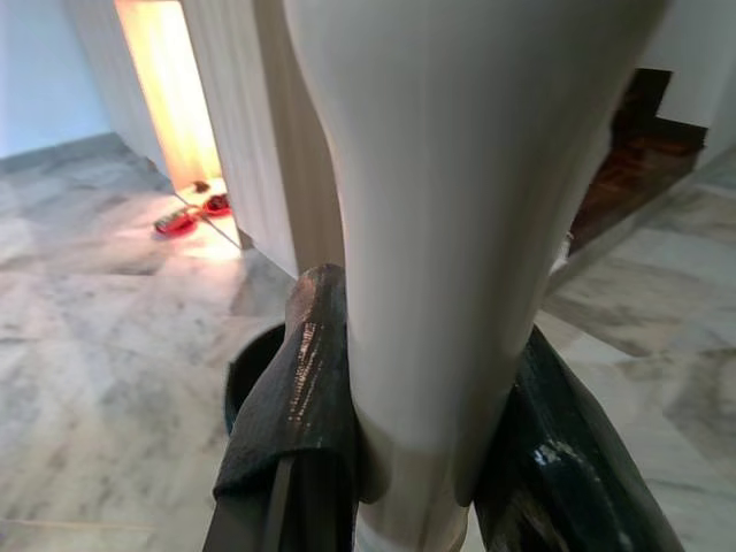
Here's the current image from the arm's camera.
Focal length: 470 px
So how far is the spot at pixel (285,156) from the spot at pixel (536,199)?
A: 220cm B: 108cm
B
what is distance of the spot at pixel (192,383) to the camera
A: 109cm B: 70cm
A
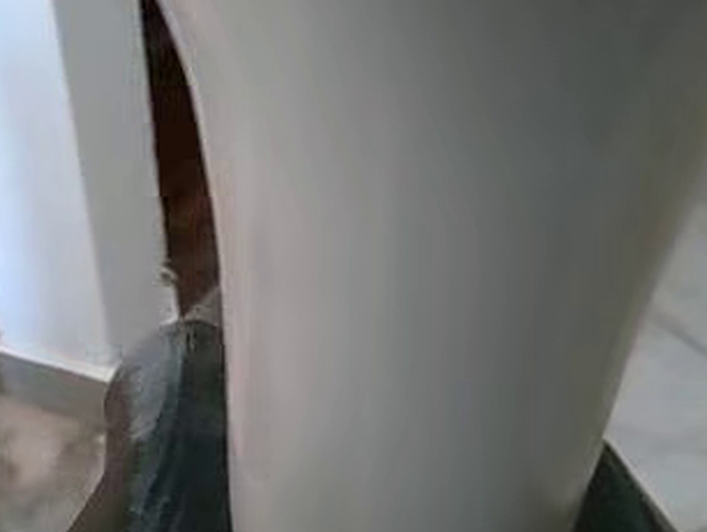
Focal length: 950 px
So how far is the spot at pixel (590,234) from the spot at pixel (93,135)?
A: 102cm B: 70cm C: 150cm
A
what is distance of the spot at pixel (153,530) to the camera
A: 11cm B: 6cm C: 21cm
B
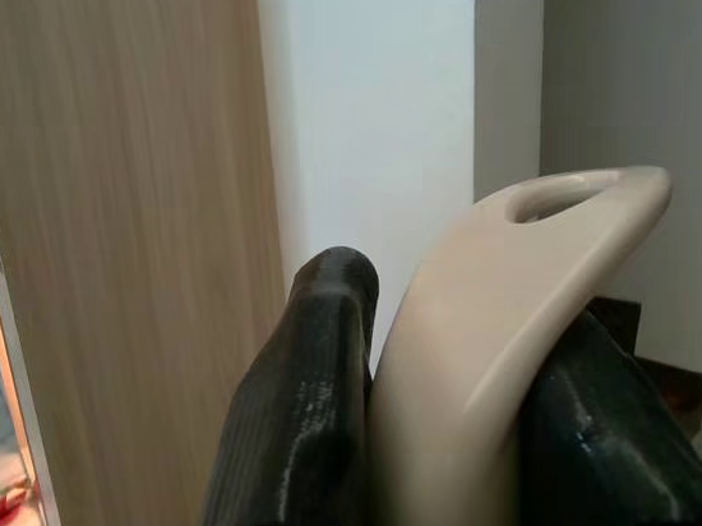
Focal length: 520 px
So how far is the spot at pixel (190,301) from the spot at pixel (86,201)?
A: 23cm B: 11cm
A
what is distance of the spot at pixel (246,147) to the camera
A: 43cm B: 88cm
B
